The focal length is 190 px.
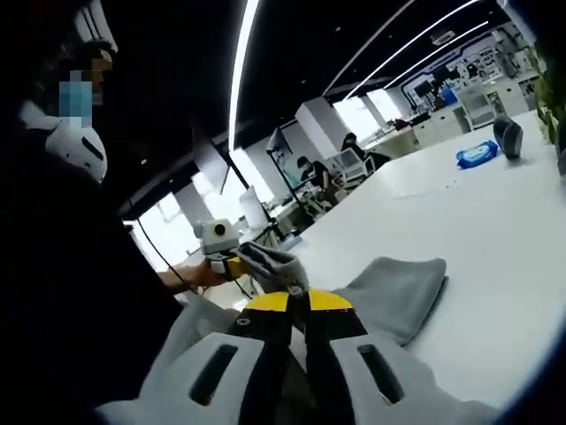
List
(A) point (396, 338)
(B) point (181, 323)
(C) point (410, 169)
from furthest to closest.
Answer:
1. (C) point (410, 169)
2. (B) point (181, 323)
3. (A) point (396, 338)

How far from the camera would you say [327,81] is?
12.790 ft

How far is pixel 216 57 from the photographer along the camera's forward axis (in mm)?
1807

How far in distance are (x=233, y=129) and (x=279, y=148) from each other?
1.907m

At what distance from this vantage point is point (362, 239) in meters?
0.532

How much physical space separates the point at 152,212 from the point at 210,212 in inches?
68.32

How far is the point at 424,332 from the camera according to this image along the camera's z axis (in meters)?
0.161

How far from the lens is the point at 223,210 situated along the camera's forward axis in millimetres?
4537

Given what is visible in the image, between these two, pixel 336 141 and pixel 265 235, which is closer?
pixel 265 235

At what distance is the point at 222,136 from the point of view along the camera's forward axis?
12.666 feet

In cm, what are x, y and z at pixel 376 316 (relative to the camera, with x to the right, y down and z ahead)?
(13.2, 17.4, 23.7)

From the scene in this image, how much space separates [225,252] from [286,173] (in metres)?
1.917

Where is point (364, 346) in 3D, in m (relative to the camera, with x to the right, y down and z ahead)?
(0.026, 0.050, 0.049)

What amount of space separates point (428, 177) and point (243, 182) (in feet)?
3.397

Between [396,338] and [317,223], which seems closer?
[396,338]

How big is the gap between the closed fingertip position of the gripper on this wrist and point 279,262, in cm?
2.6

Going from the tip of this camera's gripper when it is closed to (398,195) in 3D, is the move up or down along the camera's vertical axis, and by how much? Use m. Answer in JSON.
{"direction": "up", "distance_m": 0.098}

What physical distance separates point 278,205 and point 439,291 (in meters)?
3.331

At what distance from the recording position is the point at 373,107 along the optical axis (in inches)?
204.74

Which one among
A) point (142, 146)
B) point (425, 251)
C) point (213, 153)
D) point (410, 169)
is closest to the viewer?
point (425, 251)

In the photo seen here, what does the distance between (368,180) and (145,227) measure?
534.8cm

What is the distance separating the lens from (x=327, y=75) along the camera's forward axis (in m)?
3.654

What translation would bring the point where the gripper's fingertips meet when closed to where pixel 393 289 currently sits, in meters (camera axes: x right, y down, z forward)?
(0.159, 0.087, 0.135)

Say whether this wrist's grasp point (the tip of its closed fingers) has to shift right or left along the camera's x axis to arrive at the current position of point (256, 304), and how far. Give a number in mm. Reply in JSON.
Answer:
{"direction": "left", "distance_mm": 31}

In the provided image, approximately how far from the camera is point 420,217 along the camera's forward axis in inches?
16.27

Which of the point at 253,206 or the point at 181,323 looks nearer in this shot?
the point at 181,323

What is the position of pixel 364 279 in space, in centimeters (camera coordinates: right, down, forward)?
(14.4, 14.6, 33.6)
